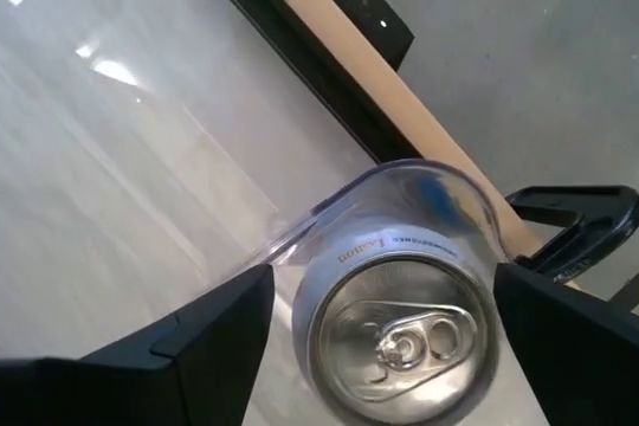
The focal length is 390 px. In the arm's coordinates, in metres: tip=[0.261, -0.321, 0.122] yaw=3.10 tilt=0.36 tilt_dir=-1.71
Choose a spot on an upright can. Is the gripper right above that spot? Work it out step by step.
Upright can: at (395, 334)
Going straight down, the gripper lands at: (390, 278)
Error right in the picture ≈ -0.001 m
Error up in the picture ≈ -0.011 m
Picture right, in the arm's axes = (cos(yaw), sin(yaw)) = (cos(3.10), sin(3.10)) = (-0.999, 0.042)
Picture up, in the arm's axes = (-sin(yaw), cos(yaw)) = (-0.042, -0.999)
Move = error right × picture right + error up × picture up = -0.001 × (-0.999, 0.042) + (-0.011) × (-0.042, -0.999) = (0.001, 0.011) m
New position = tip + move = (0.261, -0.321) + (0.001, 0.011) = (0.262, -0.310) m
Length of the move = √(0.001² + 0.011²) = 0.011 m
Lined up (within 0.02 m)? 0.011 < 0.02, so yes
